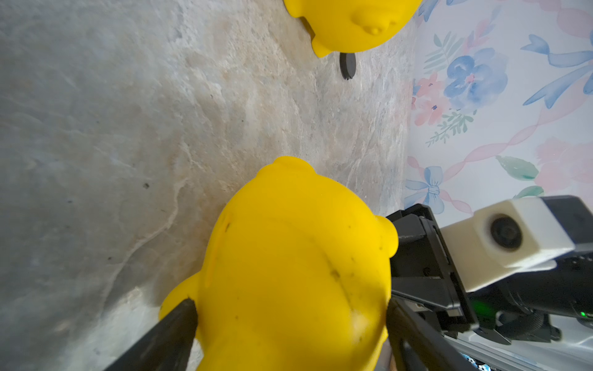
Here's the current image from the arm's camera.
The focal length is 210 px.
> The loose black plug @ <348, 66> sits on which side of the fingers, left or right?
The loose black plug @ <348, 66>? right.
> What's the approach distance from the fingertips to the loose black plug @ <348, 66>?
Roughly 224 mm.
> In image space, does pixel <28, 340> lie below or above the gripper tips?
Pixel <28, 340> appears below the gripper tips in the image.
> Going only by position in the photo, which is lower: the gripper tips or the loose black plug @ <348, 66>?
The gripper tips are lower in the photo.
